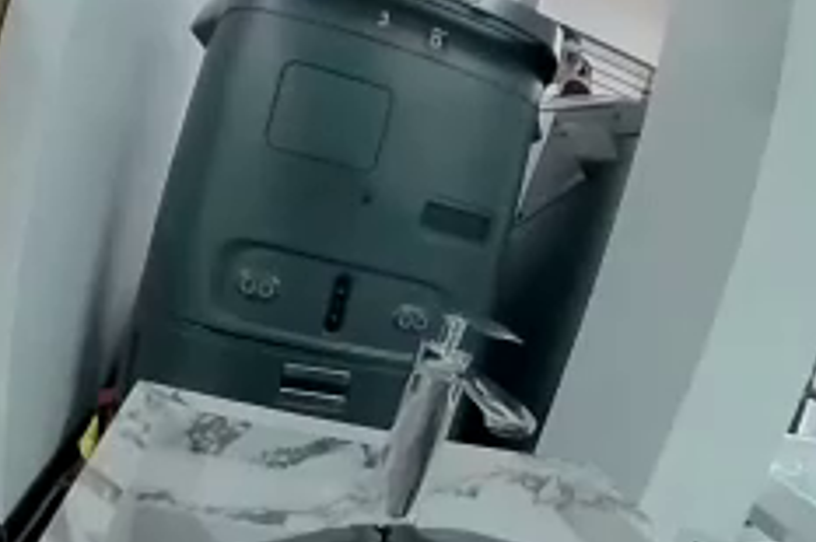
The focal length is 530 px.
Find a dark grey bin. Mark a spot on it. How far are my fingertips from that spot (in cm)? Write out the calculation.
Where the fingertips would meet: pixel (414, 513), depth: about 11.0 cm
Dark grey bin: pixel (362, 190), depth: about 72.9 cm
Ahead = object depth - fingertip depth = 72.9 - 11.0 = 61.9 cm
Right of the fingertips: about -2.9 cm
Down from the fingertips: about -16.5 cm
Total distance = sqrt(ahead^2 + right^2 + down^2) = sqrt(61.9^2 + (-2.9)^2 + (-16.5)^2) = 64.1 cm
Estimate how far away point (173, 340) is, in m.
0.730
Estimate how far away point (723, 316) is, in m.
0.507
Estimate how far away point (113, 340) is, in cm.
112.6
